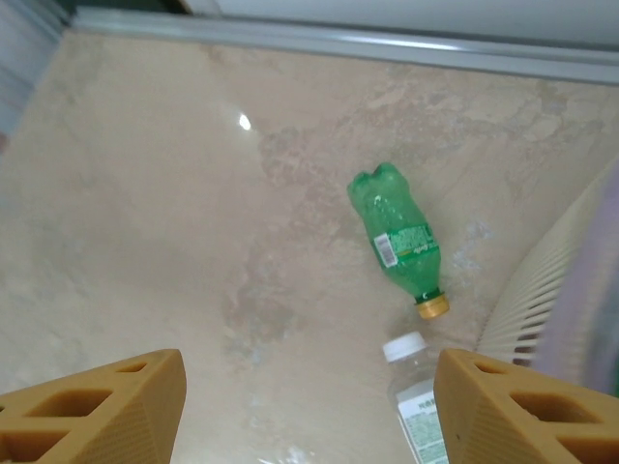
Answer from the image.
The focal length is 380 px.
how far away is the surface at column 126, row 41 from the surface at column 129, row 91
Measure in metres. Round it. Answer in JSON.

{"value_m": 0.10}

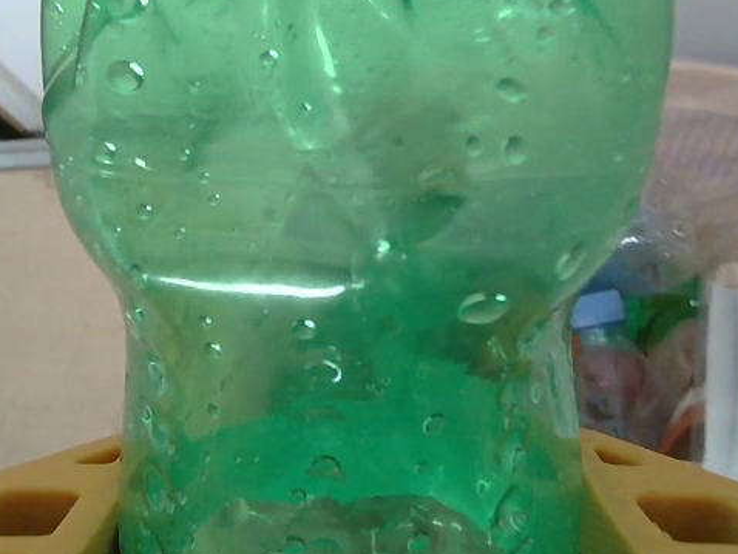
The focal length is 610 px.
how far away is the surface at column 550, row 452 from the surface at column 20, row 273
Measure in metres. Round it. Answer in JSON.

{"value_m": 0.71}

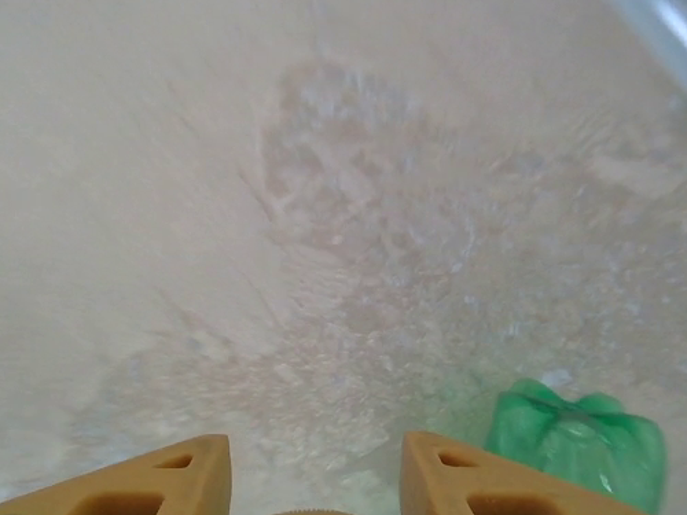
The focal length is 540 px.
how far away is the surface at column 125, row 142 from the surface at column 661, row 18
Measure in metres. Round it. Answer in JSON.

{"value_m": 0.27}

